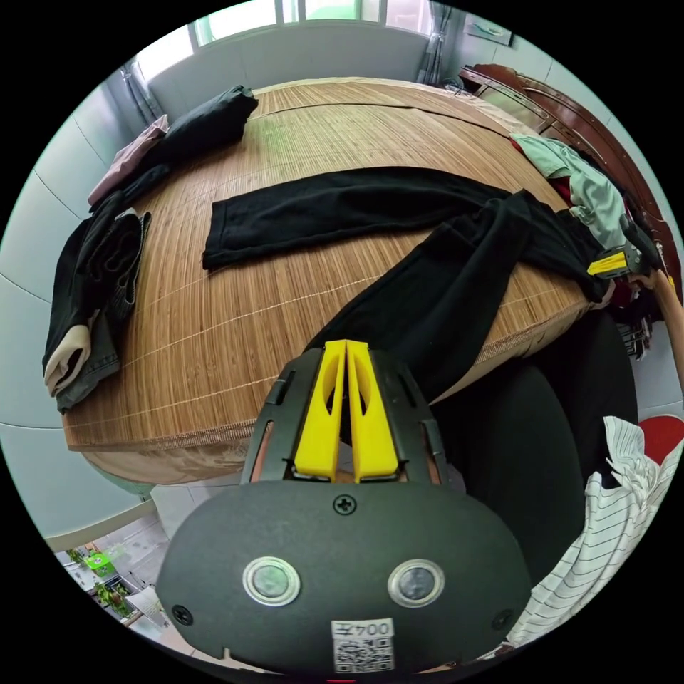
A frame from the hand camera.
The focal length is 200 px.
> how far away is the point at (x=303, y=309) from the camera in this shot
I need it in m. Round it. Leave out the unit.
0.21
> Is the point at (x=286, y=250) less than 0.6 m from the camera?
Yes.
